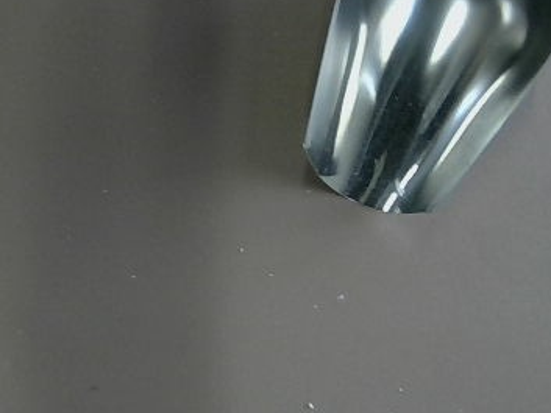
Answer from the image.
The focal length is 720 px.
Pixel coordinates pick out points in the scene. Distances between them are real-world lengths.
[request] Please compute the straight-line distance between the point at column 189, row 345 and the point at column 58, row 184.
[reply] around 10.1 cm
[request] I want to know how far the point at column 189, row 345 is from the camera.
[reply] around 35.7 cm
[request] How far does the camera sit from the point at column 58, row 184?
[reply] around 35.6 cm
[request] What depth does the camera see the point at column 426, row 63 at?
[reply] around 32.1 cm
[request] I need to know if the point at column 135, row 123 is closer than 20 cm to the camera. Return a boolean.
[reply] false
